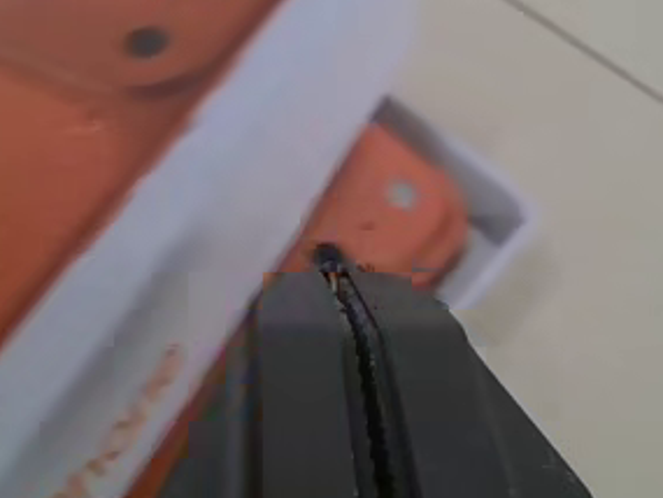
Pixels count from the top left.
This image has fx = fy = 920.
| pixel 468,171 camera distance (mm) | 190 |
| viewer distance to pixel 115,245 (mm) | 110 |
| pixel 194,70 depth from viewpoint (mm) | 125 |
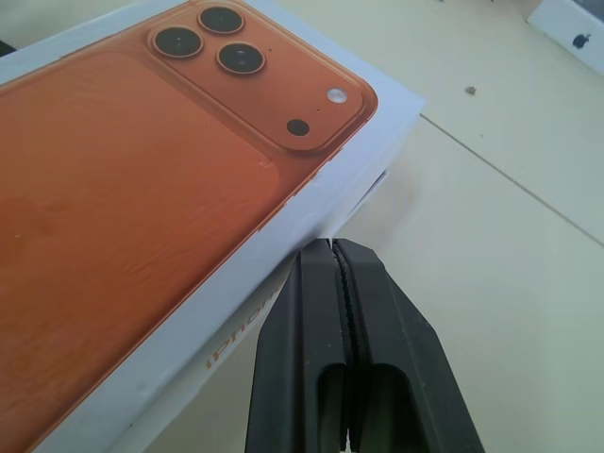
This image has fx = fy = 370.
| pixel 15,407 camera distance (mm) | 65 |
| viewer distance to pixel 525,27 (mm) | 321 |
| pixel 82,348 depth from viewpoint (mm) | 71 |
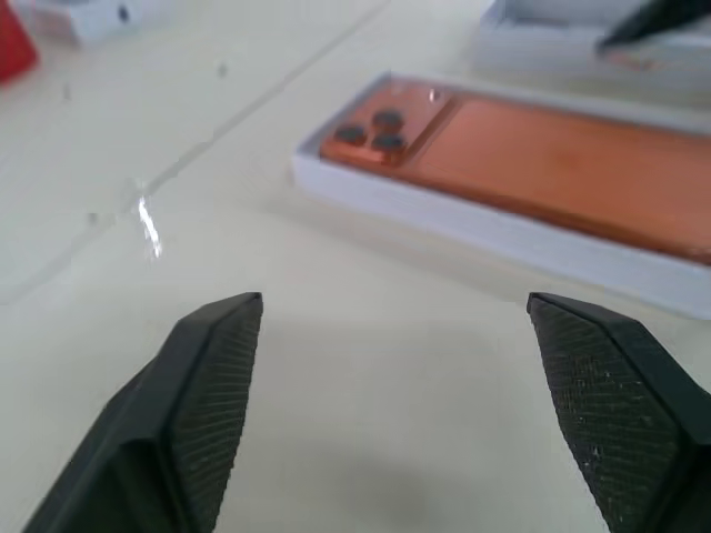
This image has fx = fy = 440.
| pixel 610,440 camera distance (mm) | 70 |
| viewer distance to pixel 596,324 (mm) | 76 |
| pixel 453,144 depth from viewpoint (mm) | 194 |
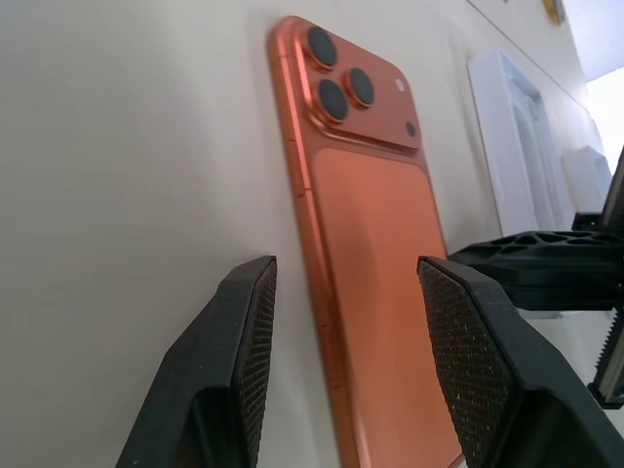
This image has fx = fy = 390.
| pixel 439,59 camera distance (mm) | 241 |
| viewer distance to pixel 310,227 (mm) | 112 |
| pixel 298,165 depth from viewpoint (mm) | 115 |
